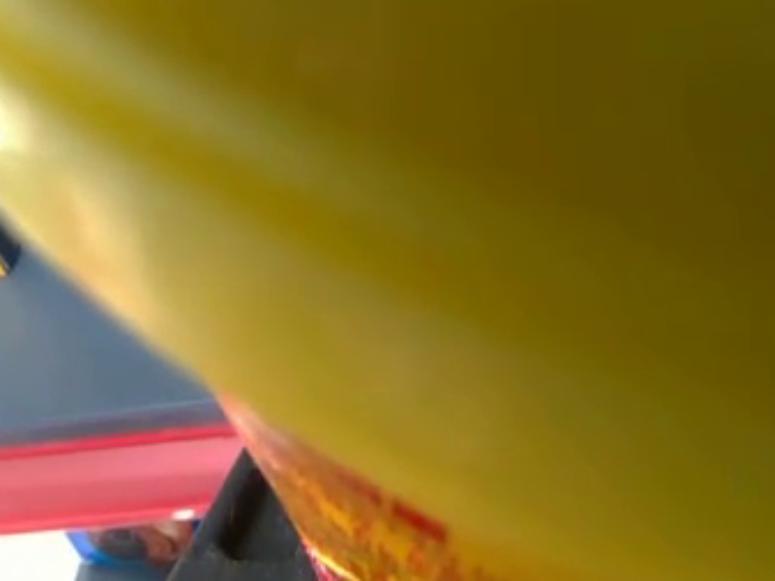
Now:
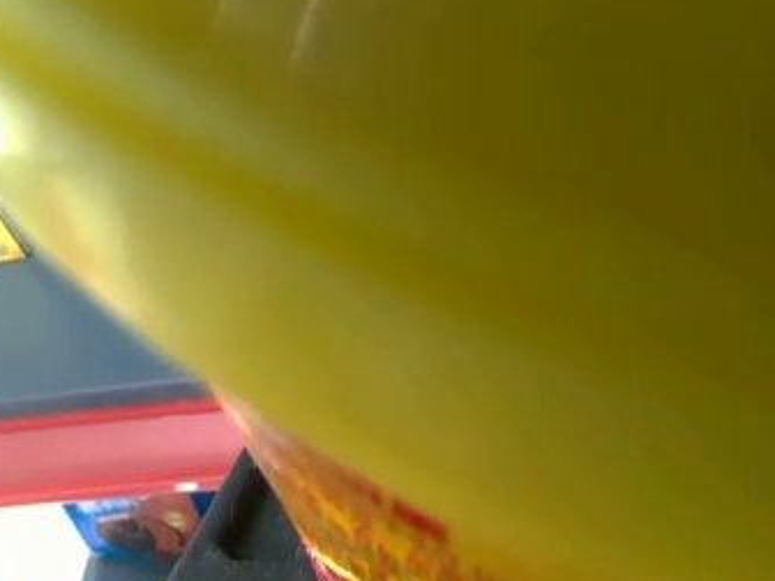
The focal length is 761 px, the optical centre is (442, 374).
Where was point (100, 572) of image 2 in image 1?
[91, 580]
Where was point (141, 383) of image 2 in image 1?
[133, 409]
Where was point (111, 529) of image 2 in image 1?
[103, 536]
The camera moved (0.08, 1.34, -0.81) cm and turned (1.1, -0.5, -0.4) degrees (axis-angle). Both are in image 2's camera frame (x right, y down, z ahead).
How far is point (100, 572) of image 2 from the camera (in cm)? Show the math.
In image 1: (91, 580)
Lens distortion: small
Without the rotation = (91, 580) rotated by (-1.1, 0.5, 0.4) degrees = (96, 592)
Shift in y = 592 - 572 = 20 px
Pixels from centre = 592 - 374 = 218 px
Depth = (focal length * move down - pixels from centre * move ahead) / shift = (761 * 1.34 - 218 * (-0.81)) / 20 = (1019.74 - (-176.58)) / 20 = 1196.32 / 20 = 59.8 cm
